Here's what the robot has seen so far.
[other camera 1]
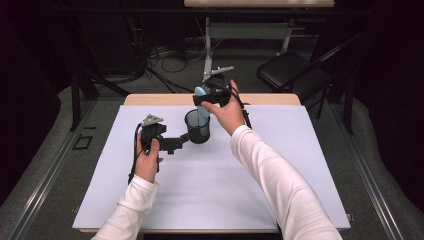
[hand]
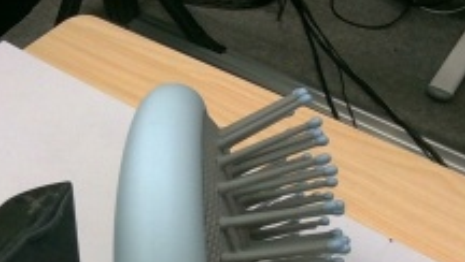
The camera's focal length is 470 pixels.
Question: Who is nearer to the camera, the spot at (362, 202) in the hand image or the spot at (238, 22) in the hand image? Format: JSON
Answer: {"estimate": "spot at (362, 202) in the hand image"}

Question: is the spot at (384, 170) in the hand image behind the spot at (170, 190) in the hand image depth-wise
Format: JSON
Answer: {"estimate": true}

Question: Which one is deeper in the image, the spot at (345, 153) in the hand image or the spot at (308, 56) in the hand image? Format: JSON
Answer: {"estimate": "spot at (308, 56) in the hand image"}

